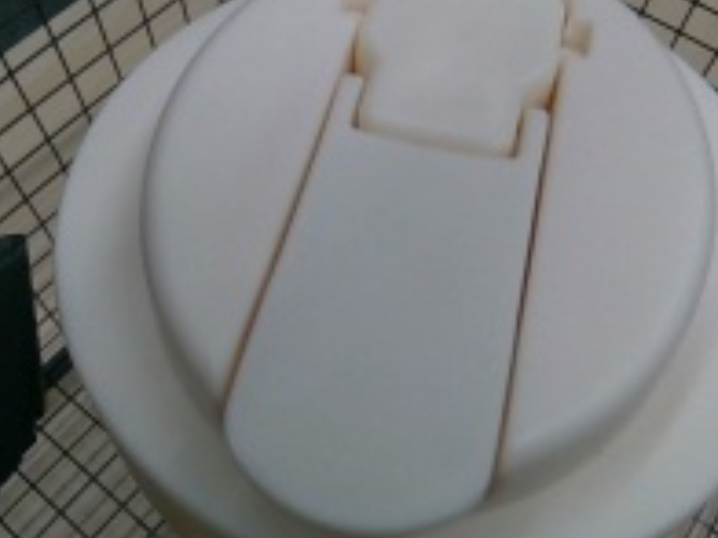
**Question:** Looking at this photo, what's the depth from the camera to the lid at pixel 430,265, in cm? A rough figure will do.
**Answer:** About 7 cm.

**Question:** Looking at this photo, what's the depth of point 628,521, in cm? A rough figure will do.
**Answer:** About 7 cm.

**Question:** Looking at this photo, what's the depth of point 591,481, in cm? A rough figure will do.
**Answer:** About 7 cm.

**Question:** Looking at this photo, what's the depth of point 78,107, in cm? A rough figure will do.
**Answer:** About 32 cm.

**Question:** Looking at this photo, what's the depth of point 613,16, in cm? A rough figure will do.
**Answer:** About 8 cm.

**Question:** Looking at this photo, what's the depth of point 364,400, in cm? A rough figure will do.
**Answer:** About 7 cm.

